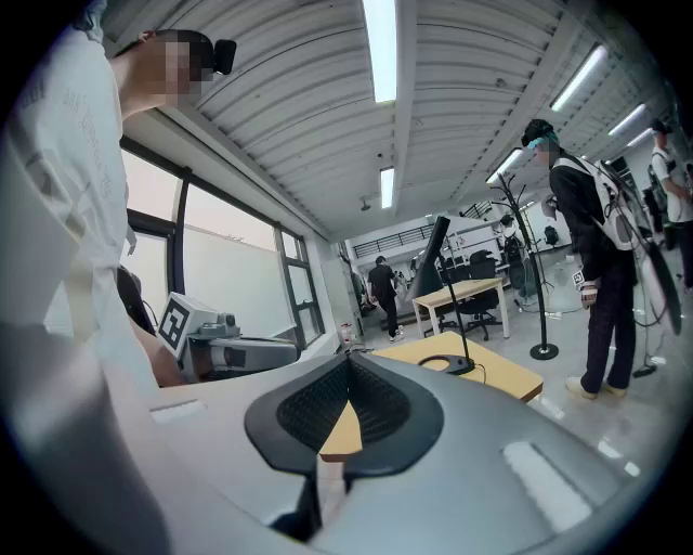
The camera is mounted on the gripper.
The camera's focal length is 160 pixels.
Is the point at [344, 168] at less than 10 feet from the camera? Yes.
Tell me the distance from the viewpoint to the point at [482, 261]. Report lengths in feet. 6.6 feet.
Estimate how far from the lens the point at [497, 310] is. Report lengths in feet. 7.6 feet.
Is the point at [410, 296] farther from the camera than the point at [256, 247], or is it the other way around? The point at [256, 247].
